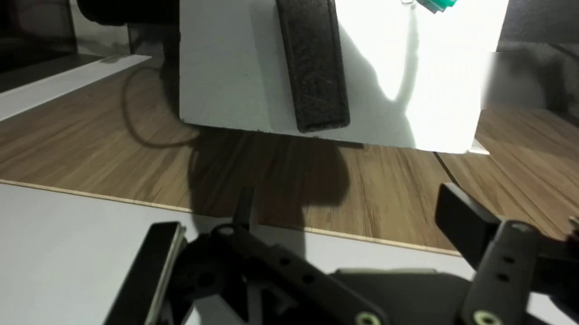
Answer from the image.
the spot at pixel (539, 151) or the spot at pixel (353, 129) in front = the spot at pixel (353, 129)
camera-to-spot at pixel (468, 32) distance = 0.30 m
nearer the camera, the spot at pixel (457, 89) or the spot at pixel (123, 183) = the spot at pixel (457, 89)
closer one (the spot at pixel (347, 62), the spot at pixel (524, 274)) = the spot at pixel (524, 274)
the spot at pixel (347, 62) / the spot at pixel (524, 274) distance = 0.27 m
